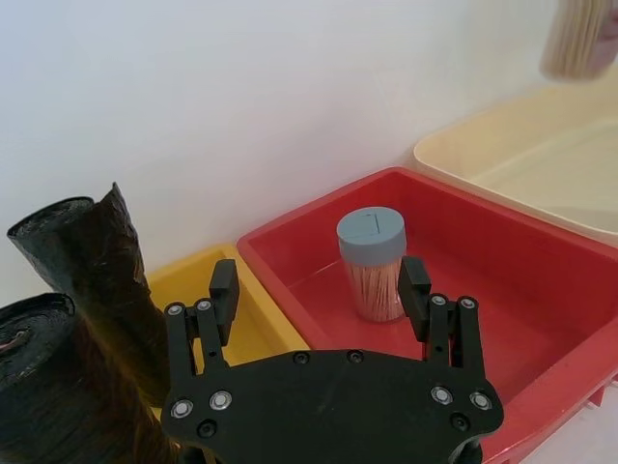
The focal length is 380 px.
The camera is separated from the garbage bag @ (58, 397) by 11.8 centimeters.
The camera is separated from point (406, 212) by 40.3 centimeters.
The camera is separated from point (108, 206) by 22.5 centimeters.
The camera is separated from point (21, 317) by 13.6 centimeters.
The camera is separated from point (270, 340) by 28.2 centimeters.
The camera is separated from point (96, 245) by 21.9 centimeters.
